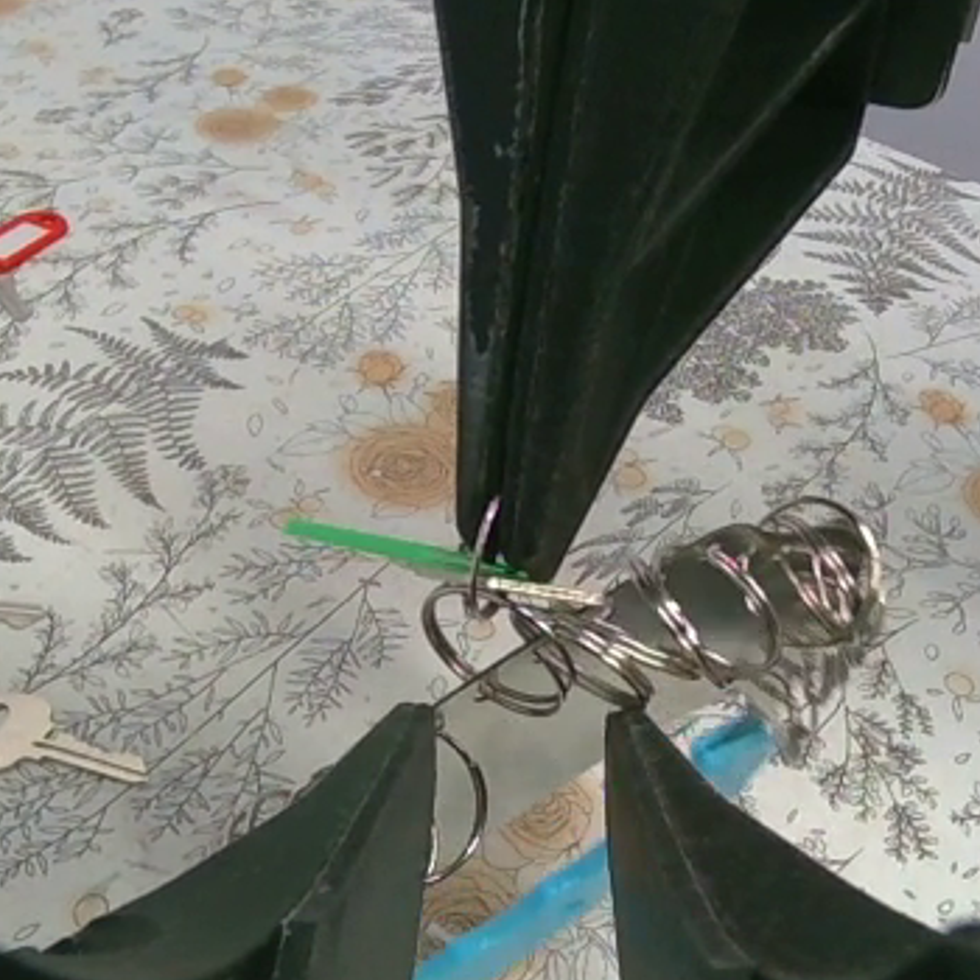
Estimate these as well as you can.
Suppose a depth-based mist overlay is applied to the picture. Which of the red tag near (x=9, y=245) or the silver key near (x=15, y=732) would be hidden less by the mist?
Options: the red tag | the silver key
the silver key
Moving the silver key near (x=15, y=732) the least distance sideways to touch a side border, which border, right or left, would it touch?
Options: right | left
left
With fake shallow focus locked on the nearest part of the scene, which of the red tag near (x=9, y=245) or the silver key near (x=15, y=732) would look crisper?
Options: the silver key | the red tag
the silver key
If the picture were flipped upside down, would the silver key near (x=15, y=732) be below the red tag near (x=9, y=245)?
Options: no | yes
no
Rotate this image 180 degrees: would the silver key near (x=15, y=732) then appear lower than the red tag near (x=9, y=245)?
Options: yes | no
no
